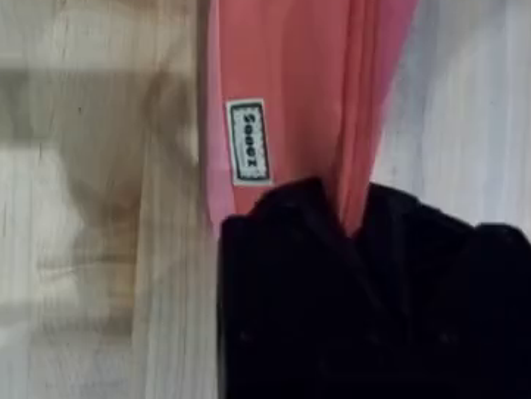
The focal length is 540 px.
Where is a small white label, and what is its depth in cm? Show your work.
Location: (244, 111)
Endpoints: (243, 101), (253, 184)
Apparent size = √((253 - 243)² + (184 - 101)²) = 84 px
Real size ≈ 3.4 cm
Distance = focal length · real size / apparent size = 540 · 3.4 / 84 = 21.9 cm
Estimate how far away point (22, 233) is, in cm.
24.2
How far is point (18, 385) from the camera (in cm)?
24.4
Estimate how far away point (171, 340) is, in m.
0.262
